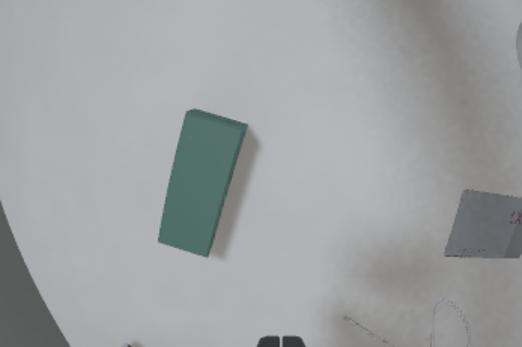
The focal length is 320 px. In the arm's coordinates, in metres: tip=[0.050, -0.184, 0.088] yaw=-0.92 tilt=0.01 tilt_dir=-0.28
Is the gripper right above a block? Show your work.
Block: at (201, 181)
Spot straight below the gripper: (278, 217)
Error right in the picture ≈ -0.042 m
Error up in the picture ≈ 0.032 m
Picture right, in the arm's axes = (cos(yaw), sin(yaw)) = (cos(-0.92), sin(-0.92)) = (0.606, -0.796)
Picture up, in the arm's axes = (-sin(yaw), cos(yaw)) = (0.796, 0.606)
Move = error right × picture right + error up × picture up = -0.042 × (0.606, -0.796) + 0.032 × (0.796, 0.606) = (0.000, 0.053) m
New position = tip + move = (0.050, -0.184) + (0.000, 0.053) = (0.050, -0.131) m
Length of the move = √(0.000² + 0.053²) = 0.053 m
Lined up (within 0.02 m)? 0.053 ≥ 0.02, so no
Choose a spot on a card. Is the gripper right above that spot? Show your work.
Card: at (491, 225)
Spot straight below the gripper: (278, 217)
Error right in the picture ≈ 0.163 m
Error up in the picture ≈ -0.011 m
Picture right, in the arm's axes = (cos(yaw), sin(yaw)) = (cos(-0.92), sin(-0.92)) = (0.606, -0.796)
Picture up, in the arm's axes = (-sin(yaw), cos(yaw)) = (0.796, 0.606)
Move = error right × picture right + error up × picture up = 0.163 × (0.606, -0.796) + (-0.011) × (0.796, 0.606) = (0.090, -0.136) m
New position = tip + move = (0.050, -0.184) + (0.090, -0.136) = (0.140, -0.320) m
Length of the move = √(0.090² + (-0.136)²) = 0.163 m
Lined up (within 0.02 m)? 0.163 ≥ 0.02, so no
